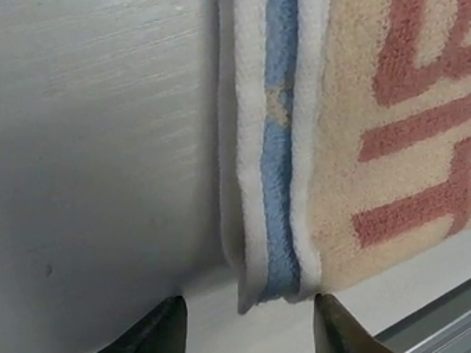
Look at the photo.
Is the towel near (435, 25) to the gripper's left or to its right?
right
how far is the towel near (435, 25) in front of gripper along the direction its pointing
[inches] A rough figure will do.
1
